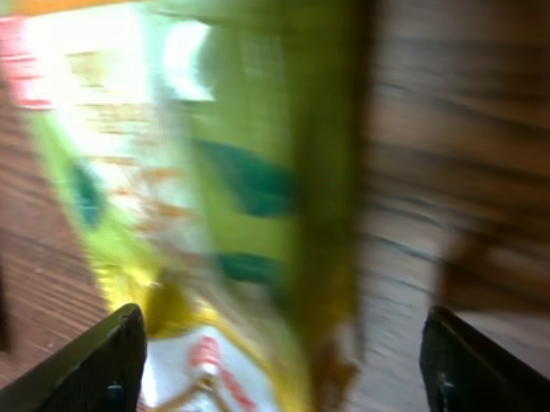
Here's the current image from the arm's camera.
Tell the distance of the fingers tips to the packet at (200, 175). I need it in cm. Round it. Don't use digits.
Four centimetres
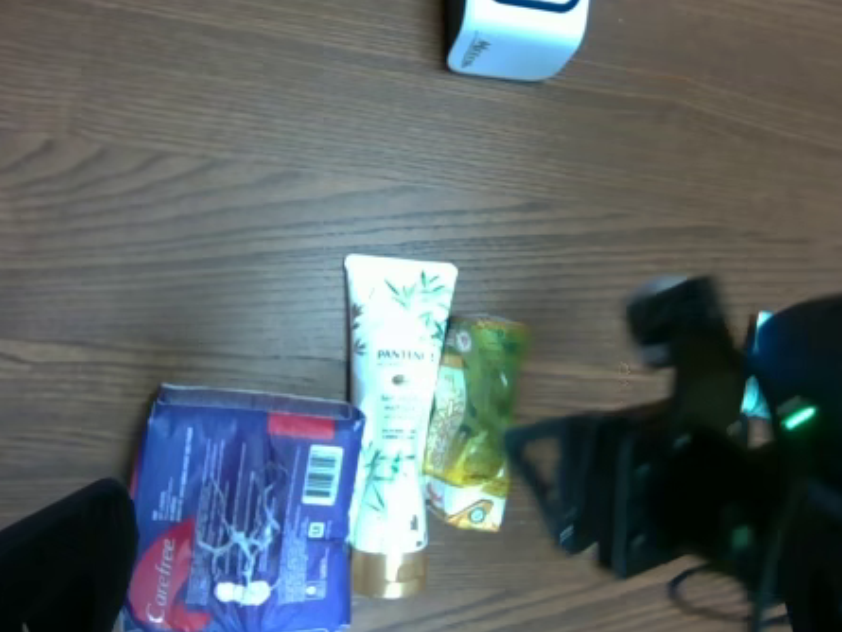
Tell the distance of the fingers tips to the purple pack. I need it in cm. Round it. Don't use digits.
Twenty-seven centimetres
